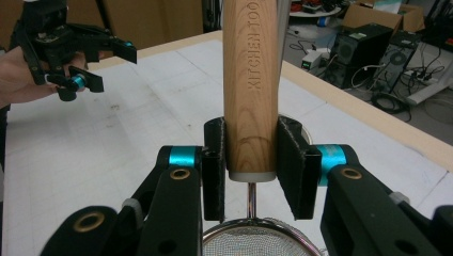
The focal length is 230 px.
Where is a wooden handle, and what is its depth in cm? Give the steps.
Pixel: (250, 50)
Edges: (224, 91), (277, 91)
Apparent size = 277 - 224 = 53 px
True size ~ 2.2 cm
Distance from the camera = focal length * true size / apparent size = 230 * 2.2 / 53 = 9.5 cm
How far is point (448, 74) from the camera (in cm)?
150.0
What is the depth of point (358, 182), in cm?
6.3
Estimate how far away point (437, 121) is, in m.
1.413
